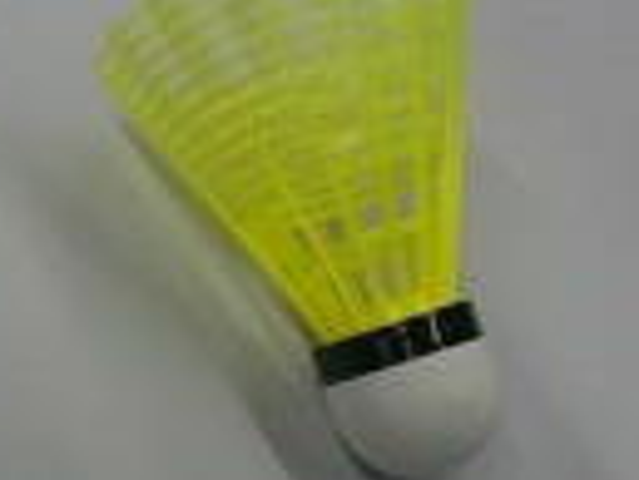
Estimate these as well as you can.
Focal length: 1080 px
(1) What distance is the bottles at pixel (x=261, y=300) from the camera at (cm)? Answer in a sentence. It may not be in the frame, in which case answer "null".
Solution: null
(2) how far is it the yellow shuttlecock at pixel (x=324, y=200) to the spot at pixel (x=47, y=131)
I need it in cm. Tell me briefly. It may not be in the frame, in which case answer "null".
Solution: Close to 6.1 centimetres.
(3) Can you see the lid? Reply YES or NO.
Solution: NO.
